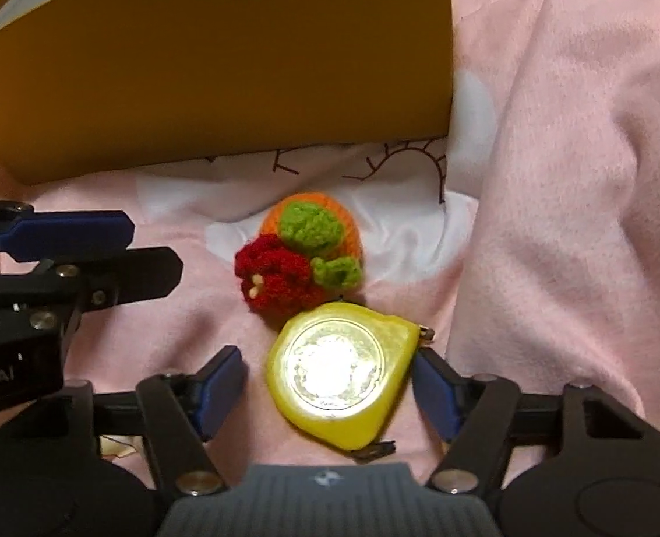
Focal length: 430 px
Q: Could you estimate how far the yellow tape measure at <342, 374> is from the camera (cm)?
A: 13.8 cm
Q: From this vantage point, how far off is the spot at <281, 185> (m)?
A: 0.215 m
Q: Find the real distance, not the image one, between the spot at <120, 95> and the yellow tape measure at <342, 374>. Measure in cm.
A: 16.7 cm
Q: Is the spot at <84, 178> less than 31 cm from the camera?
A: yes
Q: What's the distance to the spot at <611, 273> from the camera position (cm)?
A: 10.4 cm
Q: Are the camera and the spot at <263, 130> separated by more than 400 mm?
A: no
